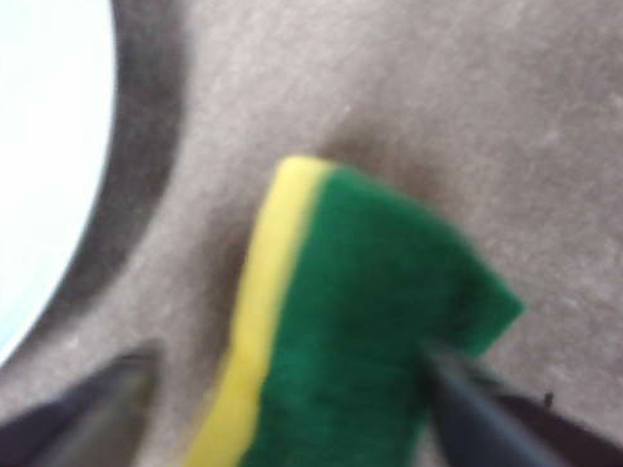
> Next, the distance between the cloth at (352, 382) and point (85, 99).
The segment joining the cloth at (352, 382) and point (85, 99) has a length of 93 millimeters.
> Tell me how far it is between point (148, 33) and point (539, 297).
Taking depth into account, point (148, 33) and point (539, 297) are 122 millimeters apart.
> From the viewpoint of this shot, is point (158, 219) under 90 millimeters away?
No
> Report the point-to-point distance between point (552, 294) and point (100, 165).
In the real scene, point (552, 294) and point (100, 165) are separated by 117 millimeters, point to point.
